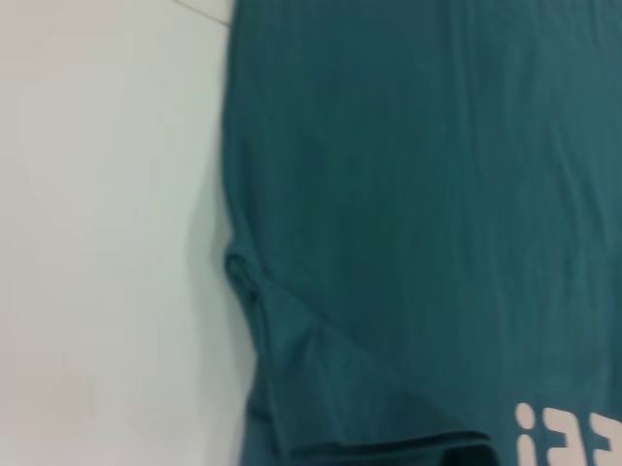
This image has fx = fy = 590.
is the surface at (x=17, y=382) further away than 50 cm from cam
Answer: no
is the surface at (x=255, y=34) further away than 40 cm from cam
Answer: no
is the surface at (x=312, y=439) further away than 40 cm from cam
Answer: no
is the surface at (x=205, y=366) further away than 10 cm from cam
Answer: yes
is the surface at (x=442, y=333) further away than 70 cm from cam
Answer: no
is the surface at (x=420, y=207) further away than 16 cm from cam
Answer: yes
